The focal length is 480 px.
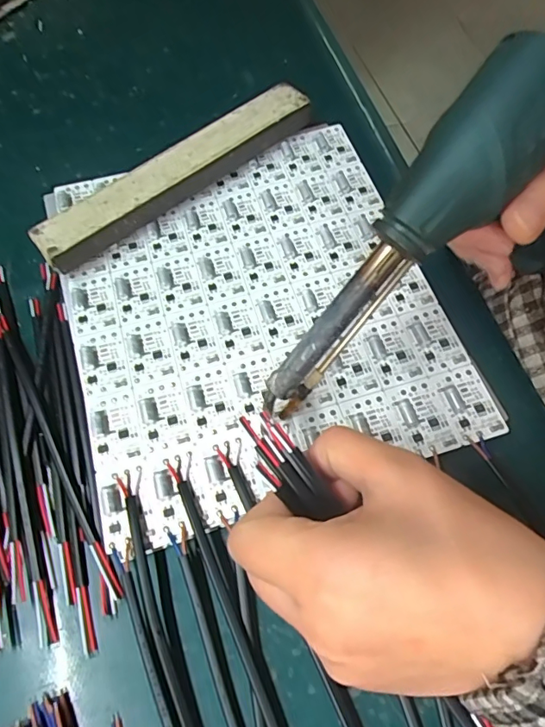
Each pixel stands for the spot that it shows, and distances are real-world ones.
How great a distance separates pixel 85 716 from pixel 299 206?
0.958 feet

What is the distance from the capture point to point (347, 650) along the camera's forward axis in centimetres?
15.6

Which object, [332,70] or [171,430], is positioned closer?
[171,430]

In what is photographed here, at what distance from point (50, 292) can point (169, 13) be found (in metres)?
0.328

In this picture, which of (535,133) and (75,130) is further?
(75,130)

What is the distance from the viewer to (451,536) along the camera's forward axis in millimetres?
161

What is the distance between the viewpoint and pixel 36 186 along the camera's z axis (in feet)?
1.107

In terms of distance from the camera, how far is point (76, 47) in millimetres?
409

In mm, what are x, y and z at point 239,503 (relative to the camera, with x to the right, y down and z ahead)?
(-16, 67, 231)

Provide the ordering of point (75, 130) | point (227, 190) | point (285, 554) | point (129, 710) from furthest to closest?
point (75, 130)
point (227, 190)
point (129, 710)
point (285, 554)

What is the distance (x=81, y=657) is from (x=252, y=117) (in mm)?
319

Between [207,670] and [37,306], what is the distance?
21.9 cm

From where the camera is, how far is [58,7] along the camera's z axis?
1.421 ft

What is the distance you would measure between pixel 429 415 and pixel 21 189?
0.312 metres

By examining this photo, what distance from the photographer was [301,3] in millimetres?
559

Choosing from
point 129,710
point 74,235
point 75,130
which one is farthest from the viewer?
point 75,130

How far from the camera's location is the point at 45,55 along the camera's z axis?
1.318 feet

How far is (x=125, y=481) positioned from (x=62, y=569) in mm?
48

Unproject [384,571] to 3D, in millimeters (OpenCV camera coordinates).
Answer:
(35, 65, 152)

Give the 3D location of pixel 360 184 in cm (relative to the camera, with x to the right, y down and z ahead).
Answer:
(5.8, -11.9, 32.0)

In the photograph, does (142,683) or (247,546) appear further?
(142,683)

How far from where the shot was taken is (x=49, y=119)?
14.48 inches

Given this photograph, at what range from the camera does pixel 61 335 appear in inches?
10.96
